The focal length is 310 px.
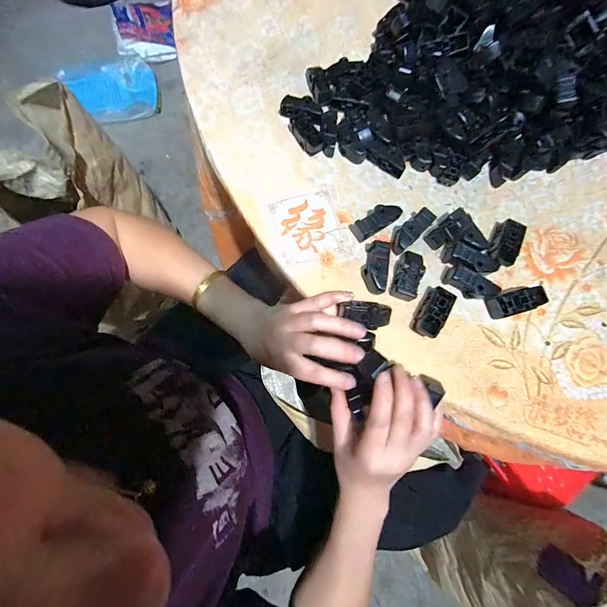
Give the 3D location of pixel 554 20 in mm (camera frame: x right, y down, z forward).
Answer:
(238, -269, 297)

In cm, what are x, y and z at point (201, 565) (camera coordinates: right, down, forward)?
(-7.8, 20.0, 23.9)

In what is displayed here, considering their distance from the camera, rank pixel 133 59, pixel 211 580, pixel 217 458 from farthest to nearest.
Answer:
pixel 133 59, pixel 217 458, pixel 211 580

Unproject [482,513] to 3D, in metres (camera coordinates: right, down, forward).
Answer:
(0.351, 0.413, 0.615)

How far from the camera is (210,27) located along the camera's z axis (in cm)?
36.4

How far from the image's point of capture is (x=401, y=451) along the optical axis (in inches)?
10.48

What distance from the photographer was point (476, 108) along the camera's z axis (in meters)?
0.318

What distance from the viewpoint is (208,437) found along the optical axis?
12.30 inches

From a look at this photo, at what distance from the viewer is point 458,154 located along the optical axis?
1.056ft

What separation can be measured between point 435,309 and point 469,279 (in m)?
0.044

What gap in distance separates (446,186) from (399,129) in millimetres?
78

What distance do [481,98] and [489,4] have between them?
106 millimetres

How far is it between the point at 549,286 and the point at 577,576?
1.325 feet

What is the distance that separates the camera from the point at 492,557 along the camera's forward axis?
0.550m

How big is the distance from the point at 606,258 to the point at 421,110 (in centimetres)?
24.8

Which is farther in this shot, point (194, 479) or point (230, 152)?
point (230, 152)

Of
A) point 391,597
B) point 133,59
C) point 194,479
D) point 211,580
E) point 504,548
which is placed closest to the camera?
point 211,580

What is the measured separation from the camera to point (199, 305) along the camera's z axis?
34.3cm

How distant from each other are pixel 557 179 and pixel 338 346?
315mm

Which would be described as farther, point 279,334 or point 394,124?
point 394,124

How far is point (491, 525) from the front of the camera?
0.581m

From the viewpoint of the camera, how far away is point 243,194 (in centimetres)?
32.8

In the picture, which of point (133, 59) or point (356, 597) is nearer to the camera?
point (356, 597)
